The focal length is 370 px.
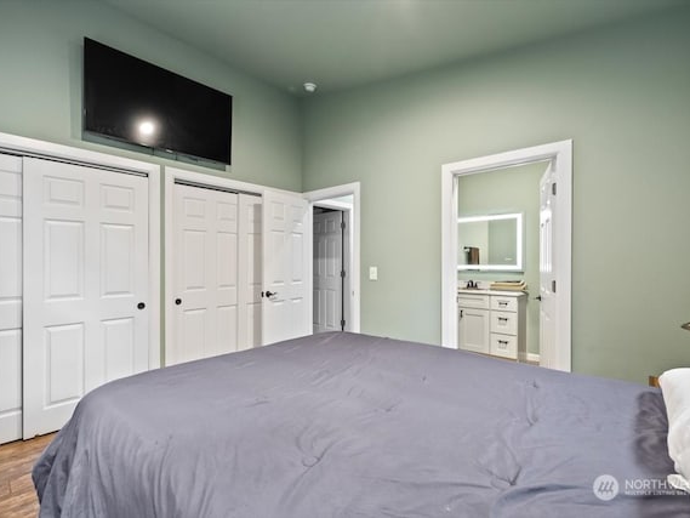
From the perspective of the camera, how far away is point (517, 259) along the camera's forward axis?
4.78m

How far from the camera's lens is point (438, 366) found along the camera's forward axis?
164cm

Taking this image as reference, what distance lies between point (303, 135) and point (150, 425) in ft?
12.0

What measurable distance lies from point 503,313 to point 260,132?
3.39 metres

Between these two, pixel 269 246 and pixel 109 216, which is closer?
pixel 109 216

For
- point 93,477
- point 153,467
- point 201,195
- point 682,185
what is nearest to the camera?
point 153,467

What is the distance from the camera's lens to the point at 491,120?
3.01 m

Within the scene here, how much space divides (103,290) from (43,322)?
400mm

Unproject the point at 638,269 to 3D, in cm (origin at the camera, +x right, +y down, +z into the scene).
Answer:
(193, 7, 250)

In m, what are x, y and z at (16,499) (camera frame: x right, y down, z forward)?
(-1.63, 1.19, 1.77)

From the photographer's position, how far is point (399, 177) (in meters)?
3.45

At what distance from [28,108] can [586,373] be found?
163 inches

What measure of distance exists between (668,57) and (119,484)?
11.7 feet

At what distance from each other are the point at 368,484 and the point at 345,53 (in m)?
3.22

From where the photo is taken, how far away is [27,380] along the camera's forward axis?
2321mm

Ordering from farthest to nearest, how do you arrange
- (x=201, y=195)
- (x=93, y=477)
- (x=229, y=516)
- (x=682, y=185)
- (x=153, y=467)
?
1. (x=201, y=195)
2. (x=682, y=185)
3. (x=93, y=477)
4. (x=153, y=467)
5. (x=229, y=516)

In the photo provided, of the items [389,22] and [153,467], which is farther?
[389,22]

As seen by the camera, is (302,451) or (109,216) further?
(109,216)

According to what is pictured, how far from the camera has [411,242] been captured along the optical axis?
133 inches

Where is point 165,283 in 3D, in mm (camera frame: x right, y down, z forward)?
(-1467, 197, 2949)

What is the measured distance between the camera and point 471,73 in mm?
3098

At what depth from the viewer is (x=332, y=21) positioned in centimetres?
267

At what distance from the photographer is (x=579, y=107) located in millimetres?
2673
